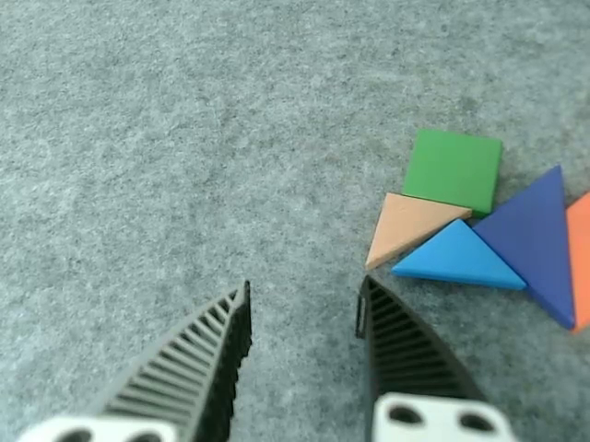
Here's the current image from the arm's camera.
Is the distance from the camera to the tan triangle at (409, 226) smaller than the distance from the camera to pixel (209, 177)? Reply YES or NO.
YES
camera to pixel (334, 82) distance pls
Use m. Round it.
~0.21 meters
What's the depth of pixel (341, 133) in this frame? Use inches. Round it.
~8 inches
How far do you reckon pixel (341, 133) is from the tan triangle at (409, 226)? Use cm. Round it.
~6 centimeters
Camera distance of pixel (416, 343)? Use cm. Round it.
~10 centimeters
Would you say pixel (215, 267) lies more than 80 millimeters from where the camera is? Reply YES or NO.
YES
